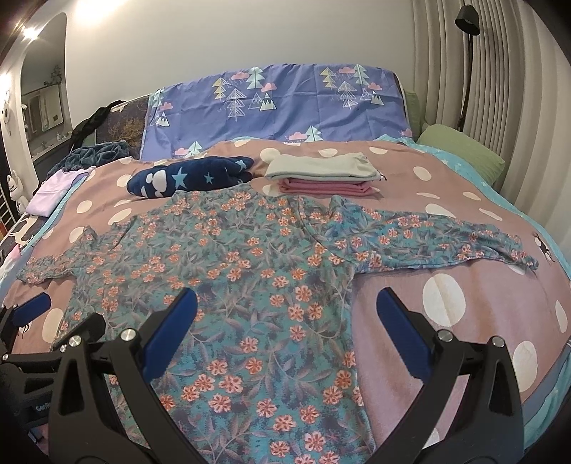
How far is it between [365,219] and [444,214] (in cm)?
16.7

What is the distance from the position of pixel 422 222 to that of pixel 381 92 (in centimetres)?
104.4

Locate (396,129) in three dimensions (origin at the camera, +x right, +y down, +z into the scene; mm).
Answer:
(587, -510, 971)

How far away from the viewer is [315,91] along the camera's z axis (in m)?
0.988

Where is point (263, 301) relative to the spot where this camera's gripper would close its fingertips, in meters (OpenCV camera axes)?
(-0.025, 0.049, 0.108)

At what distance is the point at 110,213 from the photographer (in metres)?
0.461

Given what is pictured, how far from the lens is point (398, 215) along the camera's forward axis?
333 mm

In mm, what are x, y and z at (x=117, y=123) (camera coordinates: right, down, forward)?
(-1051, -638, 958)

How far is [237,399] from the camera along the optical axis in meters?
0.150

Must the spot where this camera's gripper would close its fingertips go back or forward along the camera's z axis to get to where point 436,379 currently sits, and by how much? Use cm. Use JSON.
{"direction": "back", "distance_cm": 8.7}

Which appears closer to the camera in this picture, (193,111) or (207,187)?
(207,187)

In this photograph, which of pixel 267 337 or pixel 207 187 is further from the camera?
pixel 207 187

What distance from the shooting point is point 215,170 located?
491mm

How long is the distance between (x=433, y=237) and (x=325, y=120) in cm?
91.7

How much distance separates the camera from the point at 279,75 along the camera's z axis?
0.959 meters

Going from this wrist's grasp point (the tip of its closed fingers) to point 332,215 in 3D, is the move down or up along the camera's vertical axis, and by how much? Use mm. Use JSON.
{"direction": "up", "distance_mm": 51}

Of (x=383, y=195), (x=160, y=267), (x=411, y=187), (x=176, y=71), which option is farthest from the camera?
(x=176, y=71)

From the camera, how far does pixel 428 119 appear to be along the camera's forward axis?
3.696ft

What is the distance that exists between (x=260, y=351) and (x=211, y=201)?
0.316 m

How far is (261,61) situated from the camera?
3.328ft

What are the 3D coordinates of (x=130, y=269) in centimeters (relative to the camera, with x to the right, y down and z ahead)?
(-24.5, 6.9, 28.0)

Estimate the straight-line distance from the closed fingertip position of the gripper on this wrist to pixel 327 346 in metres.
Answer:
0.108

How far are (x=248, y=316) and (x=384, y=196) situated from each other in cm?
34.2

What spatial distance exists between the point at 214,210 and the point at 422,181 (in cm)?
60.2

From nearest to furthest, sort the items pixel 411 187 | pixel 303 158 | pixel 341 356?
pixel 341 356
pixel 303 158
pixel 411 187

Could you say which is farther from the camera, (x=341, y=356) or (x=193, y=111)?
(x=193, y=111)

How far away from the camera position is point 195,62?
970 mm
